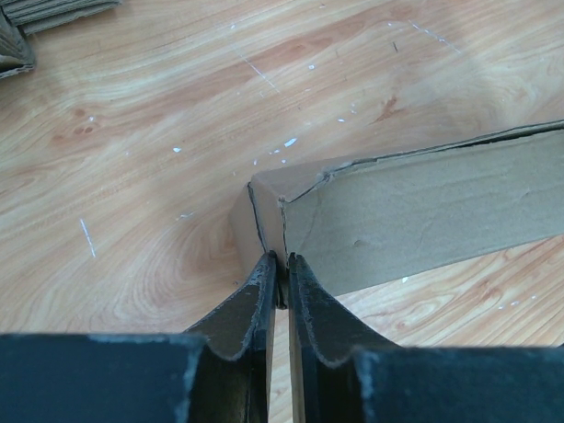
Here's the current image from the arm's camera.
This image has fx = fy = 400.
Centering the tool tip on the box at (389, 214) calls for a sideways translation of 4.3 cm to the right.
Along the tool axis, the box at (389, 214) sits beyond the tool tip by 2.1 cm.
